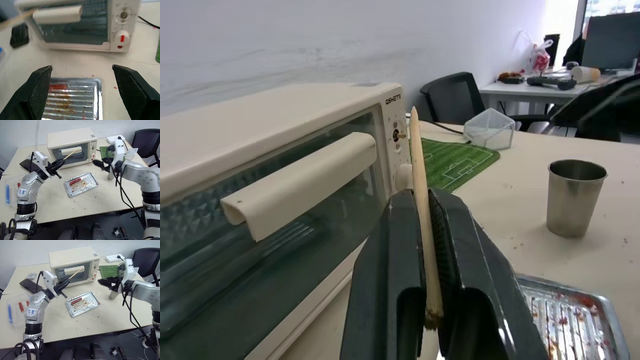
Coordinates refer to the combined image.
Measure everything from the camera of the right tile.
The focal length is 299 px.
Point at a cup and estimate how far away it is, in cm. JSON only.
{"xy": [576, 196], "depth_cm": 33.3}
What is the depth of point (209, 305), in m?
0.213
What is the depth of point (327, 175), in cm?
21.2
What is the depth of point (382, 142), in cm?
32.6
